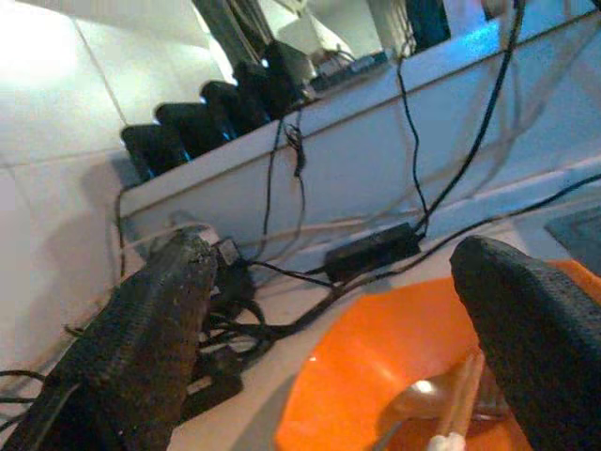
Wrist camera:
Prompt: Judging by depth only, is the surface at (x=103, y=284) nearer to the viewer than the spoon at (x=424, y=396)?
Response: No.

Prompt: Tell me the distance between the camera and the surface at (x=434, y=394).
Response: Around 23.5 cm.

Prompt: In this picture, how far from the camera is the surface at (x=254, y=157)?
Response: Around 55.8 cm.

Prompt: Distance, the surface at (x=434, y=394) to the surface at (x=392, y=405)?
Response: Around 2.9 cm.

